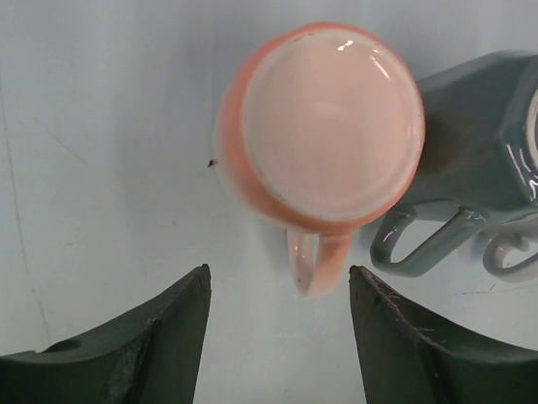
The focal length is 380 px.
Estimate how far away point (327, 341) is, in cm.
24.6
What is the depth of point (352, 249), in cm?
24.3
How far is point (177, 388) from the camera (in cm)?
10.4
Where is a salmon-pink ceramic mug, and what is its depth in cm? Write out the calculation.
Pixel: (320, 133)
Endpoints: (261, 213), (385, 45)
Apparent span = √((385 - 261)² + (213 - 45)²) = 209 px
True span ≈ 8.0 cm
Distance from the camera = focal length · true span / apparent span = 380 · 8.0 / 209 = 14.5 cm
